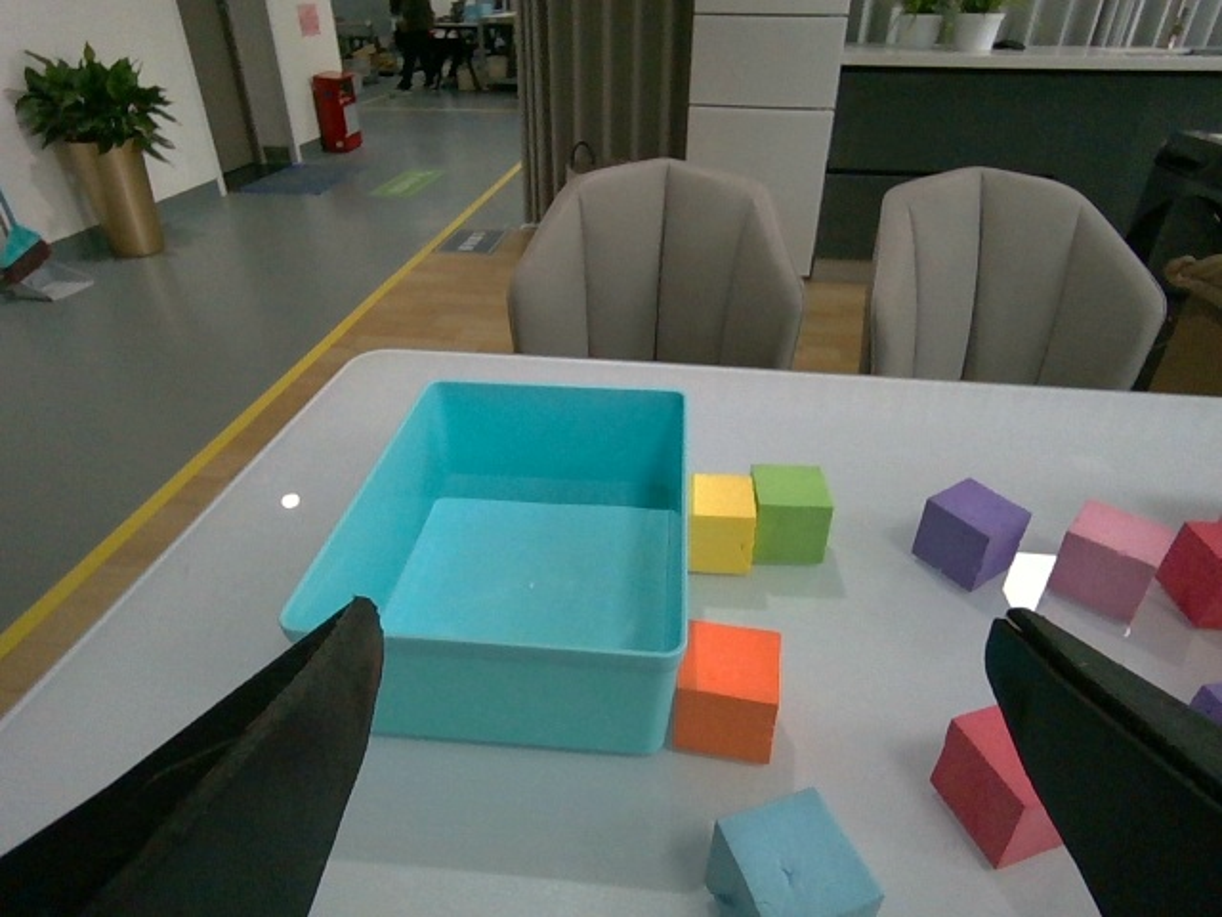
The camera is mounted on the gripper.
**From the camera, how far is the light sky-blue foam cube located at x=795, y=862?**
The camera is 36 cm from the light sky-blue foam cube located at x=795, y=862.

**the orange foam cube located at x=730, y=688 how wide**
About 6 cm across.

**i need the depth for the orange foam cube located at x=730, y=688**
45 cm or so.

